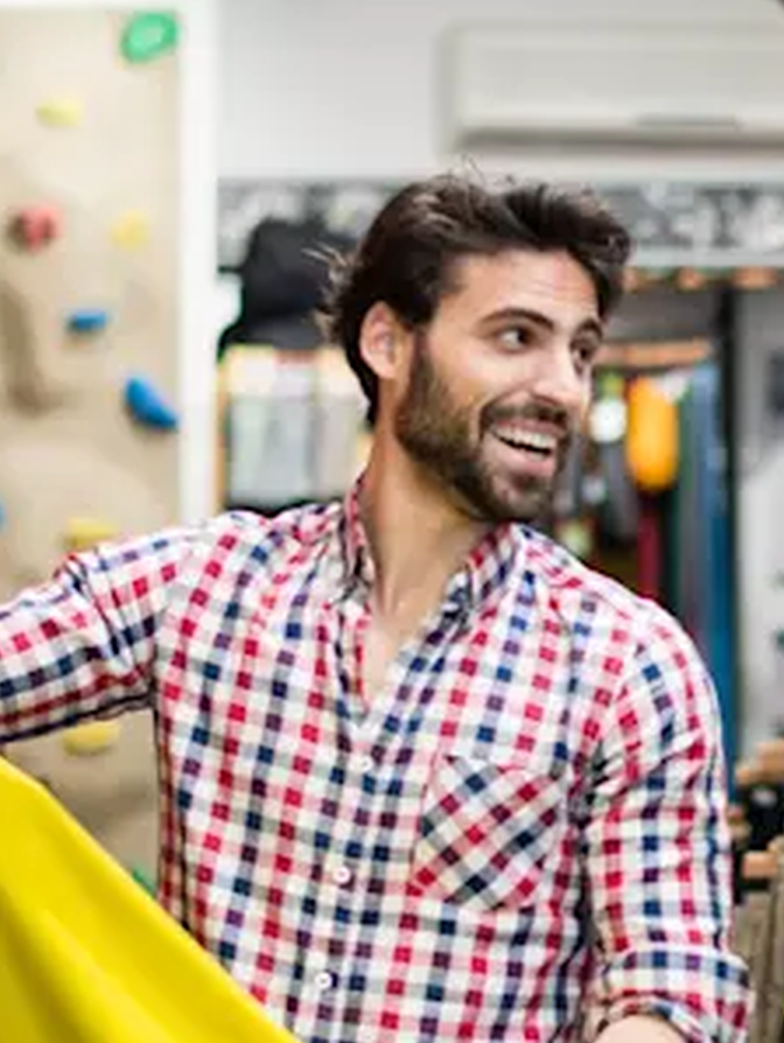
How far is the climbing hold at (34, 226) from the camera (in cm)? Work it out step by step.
Edges: (8, 228), (60, 228)
True size ≈ 10.3 cm
Apparent size = 60 − 8 = 52 px
Focal length ≈ 2990 px
Depth = focal length × true size / apparent size = 2990 × 10.3 / 52 = 592.3 cm
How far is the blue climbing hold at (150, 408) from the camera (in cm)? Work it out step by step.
Edges: (128, 377), (171, 434)
True size ≈ 13.9 cm
Apparent size = √((171 − 128)² + (434 − 377)²) = 71 px
Depth = focal length × true size / apparent size = 2990 × 13.9 / 71 = 585.4 cm
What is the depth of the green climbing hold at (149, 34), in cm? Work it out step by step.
Edges: (119, 36), (179, 36)
True size ≈ 11.8 cm
Apparent size = 179 − 119 = 60 px
Depth = focal length × true size / apparent size = 2990 × 11.8 / 60 = 588.0 cm
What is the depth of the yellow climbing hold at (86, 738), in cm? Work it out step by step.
Edges: (62, 745), (120, 727)
True size ≈ 11.8 cm
Apparent size = √((120 − 62)² + (745 − 727)²) = 61 px
Depth = focal length × true size / apparent size = 2990 × 11.8 / 61 = 578.4 cm
